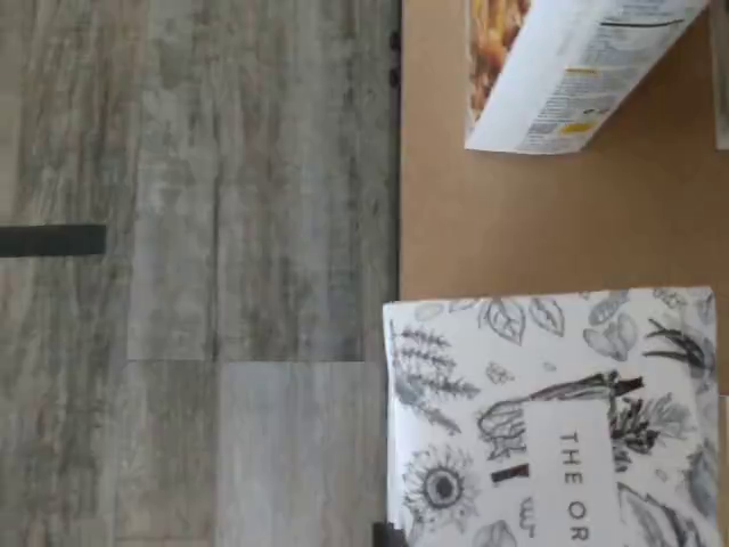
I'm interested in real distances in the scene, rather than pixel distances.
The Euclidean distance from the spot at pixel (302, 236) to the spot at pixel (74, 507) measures 19.6 cm.
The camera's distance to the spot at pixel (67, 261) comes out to 40.3 cm.
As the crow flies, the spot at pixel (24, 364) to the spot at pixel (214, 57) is 21.4 cm.
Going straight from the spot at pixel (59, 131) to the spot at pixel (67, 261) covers 8.1 cm.
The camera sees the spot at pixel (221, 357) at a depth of 39.5 cm.
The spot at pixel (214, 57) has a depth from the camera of 43.0 cm.
